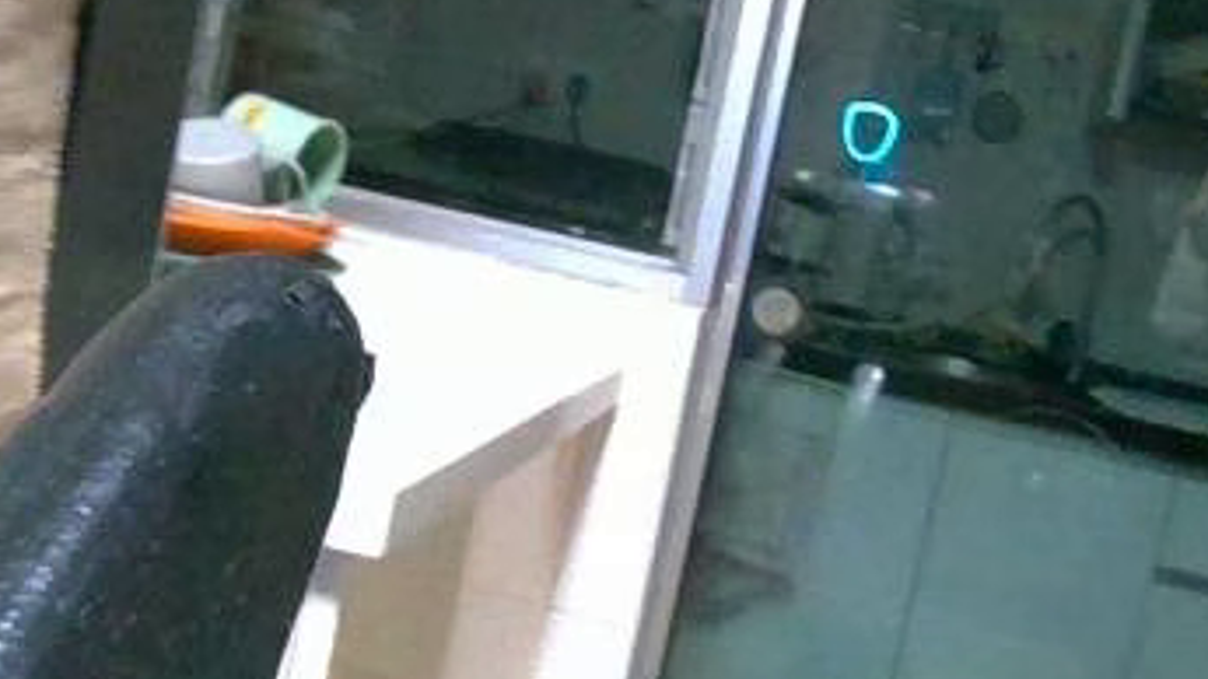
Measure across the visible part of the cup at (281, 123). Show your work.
Actual span ~ 9.6 cm
Edge pixels: (252, 91), (336, 184)
Span in the image = sqrt((336 - 252)**2 + (184 - 91)**2) = 125 px
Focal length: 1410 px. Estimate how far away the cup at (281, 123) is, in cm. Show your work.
Distance from the camera = focal length * actual span / span in the image = 1410 * 9.6 / 125 = 108.3 cm
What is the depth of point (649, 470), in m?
1.106
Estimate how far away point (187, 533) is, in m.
0.070
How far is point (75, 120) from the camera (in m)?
0.454
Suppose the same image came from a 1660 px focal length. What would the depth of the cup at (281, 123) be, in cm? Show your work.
Distance from the camera = focal length * actual span / span in the image = 1660 * 9.6 / 125 = 127.5 cm
